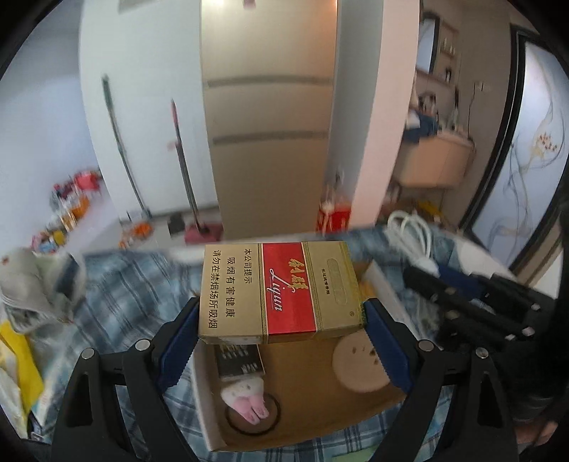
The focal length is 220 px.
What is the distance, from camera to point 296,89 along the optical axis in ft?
2.361

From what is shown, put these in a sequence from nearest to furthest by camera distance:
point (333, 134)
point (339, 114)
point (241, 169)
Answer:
point (241, 169) < point (339, 114) < point (333, 134)

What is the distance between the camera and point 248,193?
1025 millimetres

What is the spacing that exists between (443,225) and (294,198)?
151.2cm

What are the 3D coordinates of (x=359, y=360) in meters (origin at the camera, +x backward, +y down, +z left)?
(-0.212, 0.139, -0.086)

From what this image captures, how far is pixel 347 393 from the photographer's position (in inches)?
7.65

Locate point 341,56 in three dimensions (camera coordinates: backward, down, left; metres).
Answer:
(-0.968, -1.142, -0.359)

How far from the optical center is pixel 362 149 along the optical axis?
108.1 centimetres

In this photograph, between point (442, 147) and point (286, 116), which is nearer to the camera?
point (286, 116)

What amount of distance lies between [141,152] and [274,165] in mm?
983

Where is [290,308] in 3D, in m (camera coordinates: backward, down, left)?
(-0.106, 0.034, -0.003)

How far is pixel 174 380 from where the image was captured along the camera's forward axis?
64 millimetres

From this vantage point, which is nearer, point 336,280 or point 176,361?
point 176,361

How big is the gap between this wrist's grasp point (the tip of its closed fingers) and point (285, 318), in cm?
2.8

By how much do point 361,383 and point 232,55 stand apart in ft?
3.144

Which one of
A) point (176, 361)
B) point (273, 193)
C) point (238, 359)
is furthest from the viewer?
point (273, 193)

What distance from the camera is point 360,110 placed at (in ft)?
3.263

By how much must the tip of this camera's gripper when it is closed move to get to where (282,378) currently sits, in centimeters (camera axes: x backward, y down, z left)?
(-7.9, 12.1, 0.1)

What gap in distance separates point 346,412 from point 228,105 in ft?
3.075

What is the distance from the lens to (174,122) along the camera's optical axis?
85.7 centimetres

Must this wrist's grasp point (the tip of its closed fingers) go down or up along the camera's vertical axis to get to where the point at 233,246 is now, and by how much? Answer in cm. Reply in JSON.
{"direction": "up", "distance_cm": 3.1}

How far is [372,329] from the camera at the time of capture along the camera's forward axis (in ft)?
0.320

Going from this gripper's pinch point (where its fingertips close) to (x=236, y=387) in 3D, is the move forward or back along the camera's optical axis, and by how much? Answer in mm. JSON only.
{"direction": "forward", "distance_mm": 50}

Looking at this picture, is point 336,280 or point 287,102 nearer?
point 336,280

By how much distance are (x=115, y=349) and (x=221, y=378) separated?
5.78 inches

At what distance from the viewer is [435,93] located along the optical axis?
1.171m

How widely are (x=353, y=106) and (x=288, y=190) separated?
2.122 feet
